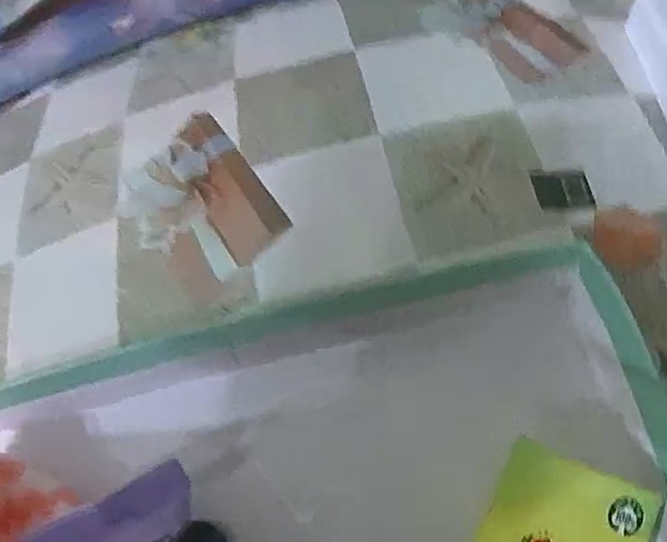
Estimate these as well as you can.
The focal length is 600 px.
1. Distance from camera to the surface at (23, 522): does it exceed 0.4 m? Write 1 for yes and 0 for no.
0
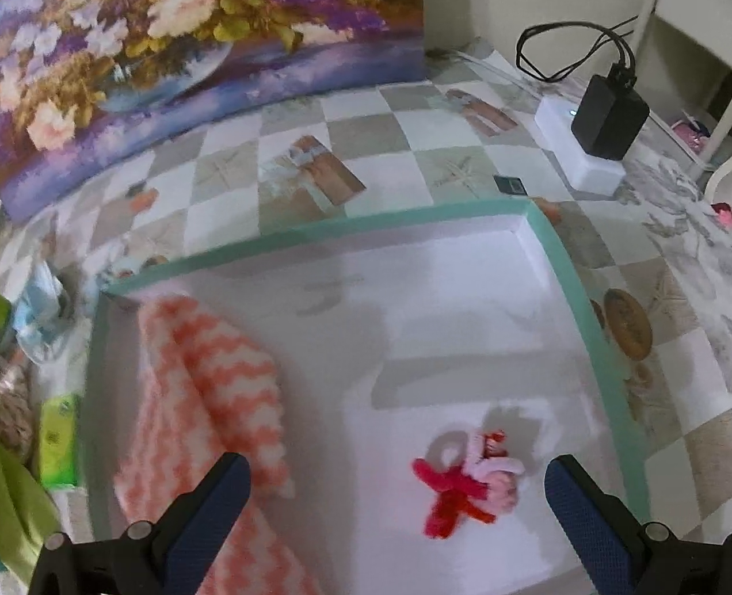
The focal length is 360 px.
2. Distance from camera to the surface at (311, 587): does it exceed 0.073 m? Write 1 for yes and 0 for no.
1
